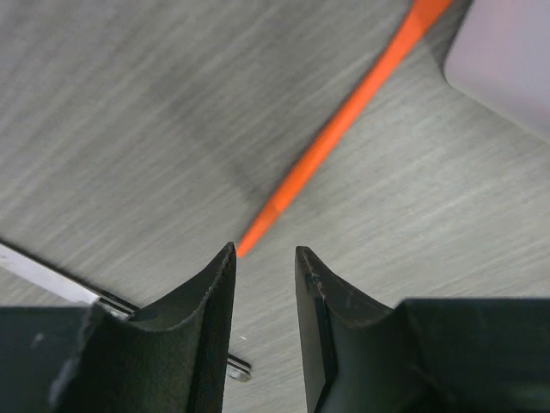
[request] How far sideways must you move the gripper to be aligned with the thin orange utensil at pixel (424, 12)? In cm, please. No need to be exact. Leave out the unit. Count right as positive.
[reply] +6
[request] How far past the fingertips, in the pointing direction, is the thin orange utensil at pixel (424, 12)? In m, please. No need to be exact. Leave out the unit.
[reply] 0.05
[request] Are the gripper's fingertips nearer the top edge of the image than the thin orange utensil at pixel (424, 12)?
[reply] no
